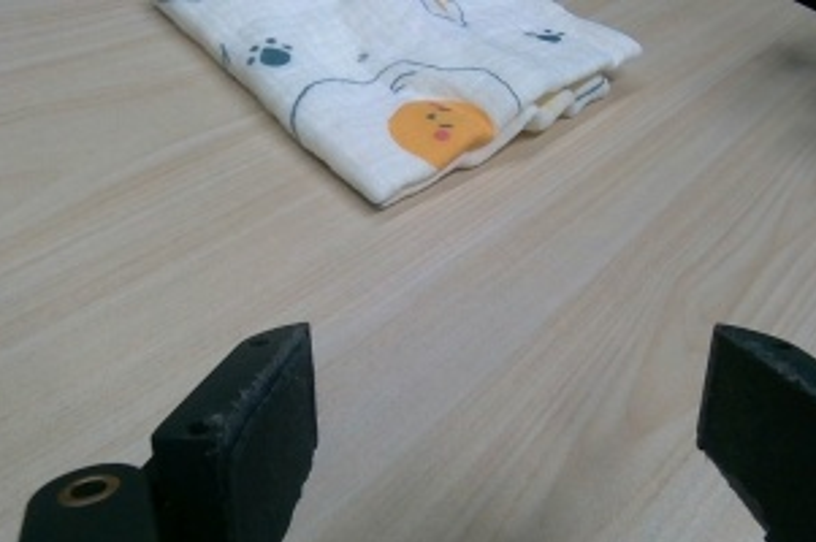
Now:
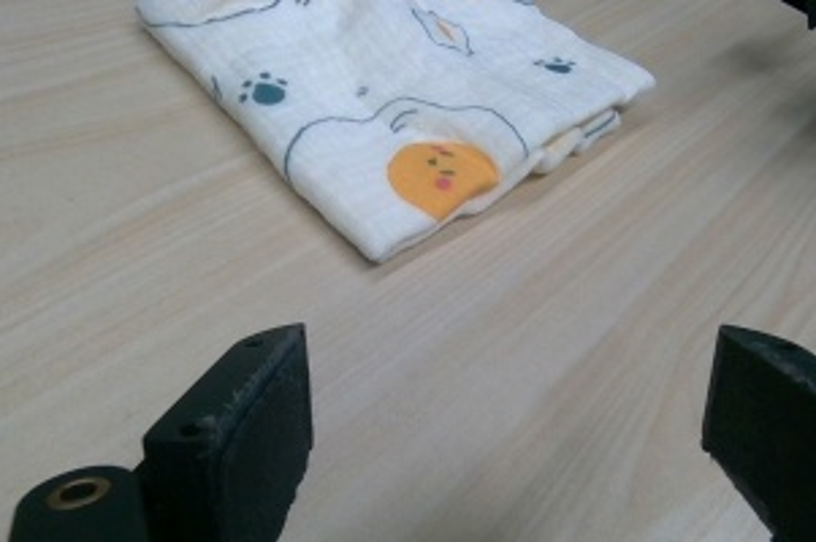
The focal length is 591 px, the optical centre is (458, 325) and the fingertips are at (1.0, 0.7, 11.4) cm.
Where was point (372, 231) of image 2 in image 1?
[375, 177]
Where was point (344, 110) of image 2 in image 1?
[346, 73]
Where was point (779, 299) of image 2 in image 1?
[765, 244]
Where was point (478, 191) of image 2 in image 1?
[475, 143]
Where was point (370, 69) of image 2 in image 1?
[370, 37]
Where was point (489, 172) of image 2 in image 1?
[485, 126]
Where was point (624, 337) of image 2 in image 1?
[618, 273]
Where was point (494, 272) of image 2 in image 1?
[492, 217]
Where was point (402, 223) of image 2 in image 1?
[404, 170]
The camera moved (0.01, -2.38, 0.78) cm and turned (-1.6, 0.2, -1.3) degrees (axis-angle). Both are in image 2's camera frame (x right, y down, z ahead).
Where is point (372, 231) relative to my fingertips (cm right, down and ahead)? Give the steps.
In image 1: (375, 177)
Lens distortion: small
With the camera's turn undone = (375, 177) rotated by (1.6, -0.2, 1.3) degrees = (376, 157)
Disparity in y = 157 - 231 = -74 px
Pixels from centre = 157 - 325 = -168 px
Depth = (focal length * move down - pixels from centre * move ahead) / disparity = (591 * (-2.38) - (-168) * 0.78) / (-74) = (-1406.58 - (-131.04)) / (-74) = -1275.54 / (-74) = 17.2 cm
Right of the camera = (x - centre x) * depth / focal length = (372 - 458) * 17.2 / 591 = -2.5 cm
Down from the camera = (y - centre y) * depth / focal length = (231 - 325) * 17.2 / 591 = -2.7 cm
From the fingertips = (right, down, depth) - fingertips = (-2.5, -2.7, 17.2) - (1.0, 0.7, 11.4) = (-3.5, -3.4, 5.8) cm
Would the fingertips close on that exact spot? no
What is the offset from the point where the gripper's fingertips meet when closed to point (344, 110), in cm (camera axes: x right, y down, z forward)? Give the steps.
In image 1: (346, 73)
Lens distortion: small
With the camera's turn undone = (346, 73) rotated by (1.6, -0.2, 1.3) degrees = (348, 51)
Disparity in y = 51 - 110 = -59 px
Pixels from centre = 51 - 325 = -274 px
Depth = (focal length * move down - pixels from centre * move ahead) / disparity = (591 * (-2.38) - (-274) * 0.78) / (-59) = (-1406.58 - (-213.72)) / (-59) = -1192.86 / (-59) = 20.2 cm
Right of the camera = (x - centre x) * depth / focal length = (344 - 458) * 20.2 / 591 = -3.9 cm
Down from the camera = (y - centre y) * depth / focal length = (110 - 325) * 20.2 / 591 = -7.3 cm
From the fingertips = (right, down, depth) - fingertips = (-3.9, -7.3, 20.2) - (1.0, 0.7, 11.4) = (-4.9, -8.0, 8.8) cm
Would the fingertips close on that exact spot? no
